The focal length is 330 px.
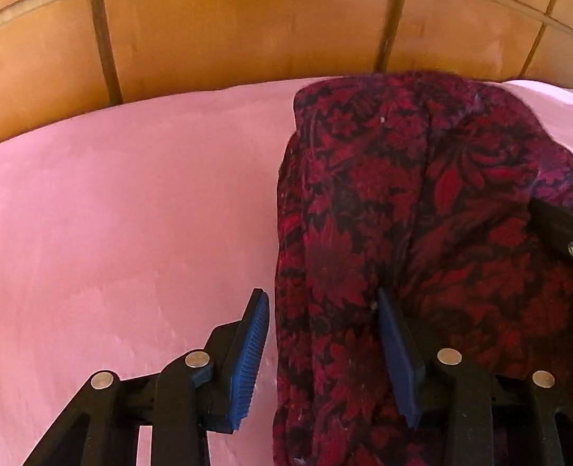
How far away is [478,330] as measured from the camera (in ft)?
0.338

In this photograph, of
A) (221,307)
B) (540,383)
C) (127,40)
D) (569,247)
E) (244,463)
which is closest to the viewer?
(540,383)

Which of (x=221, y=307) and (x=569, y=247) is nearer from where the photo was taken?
(x=569, y=247)

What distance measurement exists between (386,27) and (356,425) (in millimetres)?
468

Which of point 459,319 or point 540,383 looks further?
point 459,319

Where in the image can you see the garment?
(427, 203)

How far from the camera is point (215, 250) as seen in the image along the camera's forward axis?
229 millimetres

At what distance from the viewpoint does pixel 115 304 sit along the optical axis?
0.648 ft

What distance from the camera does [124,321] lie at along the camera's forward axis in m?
0.191

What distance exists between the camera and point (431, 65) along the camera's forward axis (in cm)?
44.8

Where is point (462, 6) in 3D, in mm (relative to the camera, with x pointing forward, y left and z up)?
(357, -265, 352)

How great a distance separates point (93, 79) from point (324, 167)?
0.351 meters

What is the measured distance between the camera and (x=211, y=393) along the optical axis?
0.072m

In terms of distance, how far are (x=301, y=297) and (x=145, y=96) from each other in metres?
0.361

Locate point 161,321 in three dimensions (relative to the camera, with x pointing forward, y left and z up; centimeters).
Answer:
(19.3, 8.1, -5.7)

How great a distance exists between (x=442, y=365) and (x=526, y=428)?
0.096ft

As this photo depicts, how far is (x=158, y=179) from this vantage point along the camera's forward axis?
27.2 centimetres

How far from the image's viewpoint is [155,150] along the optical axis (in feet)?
0.975

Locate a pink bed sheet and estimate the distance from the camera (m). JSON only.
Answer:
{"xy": [84, 246], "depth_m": 0.225}
